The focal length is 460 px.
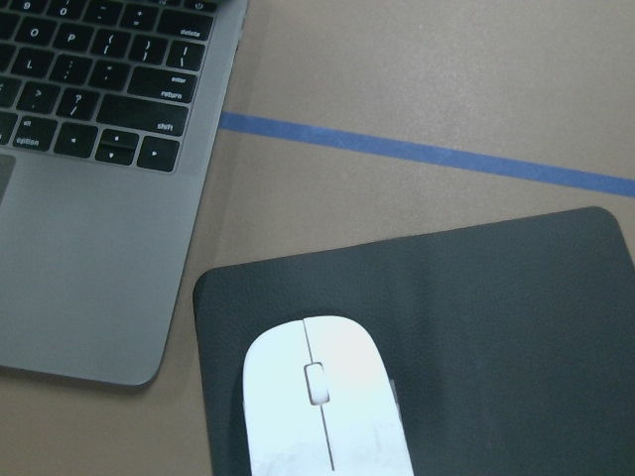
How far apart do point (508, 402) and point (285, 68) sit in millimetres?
195

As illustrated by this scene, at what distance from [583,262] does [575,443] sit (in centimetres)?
8.3

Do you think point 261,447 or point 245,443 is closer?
point 261,447

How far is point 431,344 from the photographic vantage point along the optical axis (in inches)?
8.09

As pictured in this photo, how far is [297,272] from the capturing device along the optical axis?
0.694 ft

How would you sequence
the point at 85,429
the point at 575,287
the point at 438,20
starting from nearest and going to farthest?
the point at 85,429 < the point at 575,287 < the point at 438,20

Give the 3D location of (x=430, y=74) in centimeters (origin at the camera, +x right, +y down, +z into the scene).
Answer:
(6.1, -8.9, 24.8)

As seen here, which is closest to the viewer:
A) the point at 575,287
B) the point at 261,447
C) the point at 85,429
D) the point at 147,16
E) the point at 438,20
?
the point at 261,447

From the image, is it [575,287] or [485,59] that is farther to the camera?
[485,59]

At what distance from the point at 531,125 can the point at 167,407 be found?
0.224m

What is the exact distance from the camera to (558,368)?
0.675 feet

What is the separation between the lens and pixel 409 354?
20.4 cm

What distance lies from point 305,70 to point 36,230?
151mm

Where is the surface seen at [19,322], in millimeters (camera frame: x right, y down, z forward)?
(-124, 34, 190)

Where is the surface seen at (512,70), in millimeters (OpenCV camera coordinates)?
(107, -93, 253)

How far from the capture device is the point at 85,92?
0.727 feet

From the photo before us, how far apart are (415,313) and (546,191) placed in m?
0.094

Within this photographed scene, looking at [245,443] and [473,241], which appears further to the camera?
[473,241]

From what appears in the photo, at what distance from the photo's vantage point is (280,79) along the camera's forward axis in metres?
0.242

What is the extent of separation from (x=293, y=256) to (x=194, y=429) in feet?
0.276

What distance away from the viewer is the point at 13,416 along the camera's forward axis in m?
0.186

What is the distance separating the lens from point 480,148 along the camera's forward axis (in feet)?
0.778

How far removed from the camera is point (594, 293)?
8.56 inches
